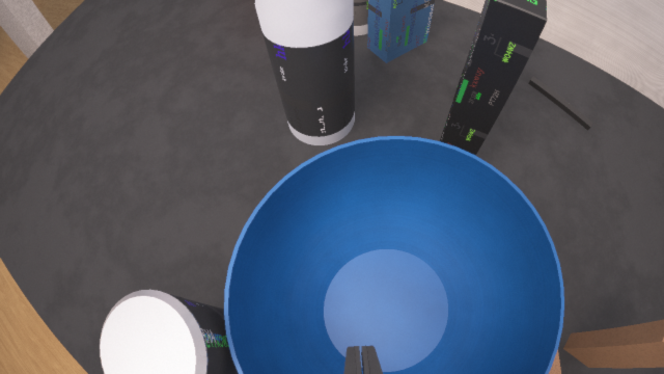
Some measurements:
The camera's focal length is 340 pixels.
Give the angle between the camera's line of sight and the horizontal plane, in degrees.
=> 65 deg
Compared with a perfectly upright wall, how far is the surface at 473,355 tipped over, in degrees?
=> 37 deg
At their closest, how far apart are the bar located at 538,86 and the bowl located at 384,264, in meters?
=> 0.212 m
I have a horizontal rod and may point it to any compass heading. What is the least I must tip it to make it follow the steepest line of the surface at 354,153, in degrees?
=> 89 deg
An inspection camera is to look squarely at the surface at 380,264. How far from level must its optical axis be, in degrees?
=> 90 deg
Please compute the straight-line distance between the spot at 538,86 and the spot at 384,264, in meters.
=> 0.270 m
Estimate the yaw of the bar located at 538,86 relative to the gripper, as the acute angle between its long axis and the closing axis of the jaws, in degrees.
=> 45 deg
